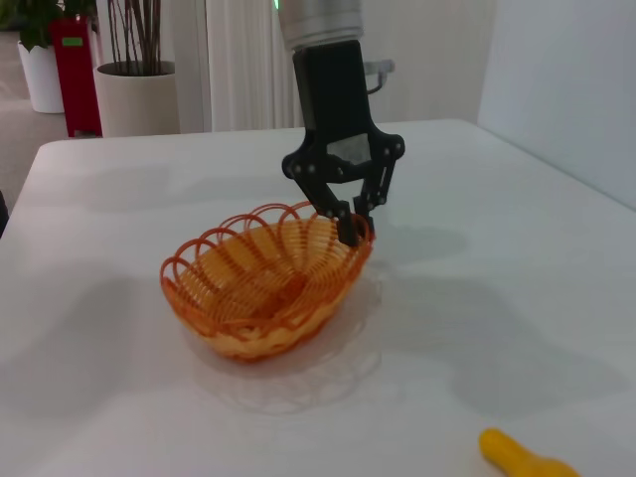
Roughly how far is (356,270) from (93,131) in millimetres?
2834

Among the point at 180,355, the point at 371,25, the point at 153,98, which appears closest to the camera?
the point at 180,355

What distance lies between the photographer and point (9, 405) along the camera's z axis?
1.144 ft

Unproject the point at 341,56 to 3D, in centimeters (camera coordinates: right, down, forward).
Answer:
(1.1, -12.0, 39.4)

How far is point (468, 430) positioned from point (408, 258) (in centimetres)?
20.5

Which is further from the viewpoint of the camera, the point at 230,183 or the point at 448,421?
the point at 230,183

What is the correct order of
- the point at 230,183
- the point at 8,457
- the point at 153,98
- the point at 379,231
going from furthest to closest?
the point at 153,98 > the point at 230,183 > the point at 379,231 > the point at 8,457

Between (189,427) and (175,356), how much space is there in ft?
0.223

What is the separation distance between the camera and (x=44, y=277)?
0.482 meters

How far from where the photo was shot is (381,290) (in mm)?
471

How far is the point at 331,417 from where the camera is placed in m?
0.342

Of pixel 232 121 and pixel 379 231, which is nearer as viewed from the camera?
pixel 379 231

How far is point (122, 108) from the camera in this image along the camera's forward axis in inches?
87.23

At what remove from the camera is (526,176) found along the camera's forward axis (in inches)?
28.22

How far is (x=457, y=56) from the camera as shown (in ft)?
3.274

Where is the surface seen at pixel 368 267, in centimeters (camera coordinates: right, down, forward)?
(3.7, 2.4, 50.4)

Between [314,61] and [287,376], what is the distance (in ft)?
0.662

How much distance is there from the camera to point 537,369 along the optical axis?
0.385m

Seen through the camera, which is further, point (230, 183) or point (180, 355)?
point (230, 183)

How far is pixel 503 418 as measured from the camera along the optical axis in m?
0.344

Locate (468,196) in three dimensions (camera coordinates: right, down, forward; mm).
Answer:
(156, -47, 654)

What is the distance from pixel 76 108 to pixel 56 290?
270.8cm

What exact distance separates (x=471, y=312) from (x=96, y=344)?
263mm
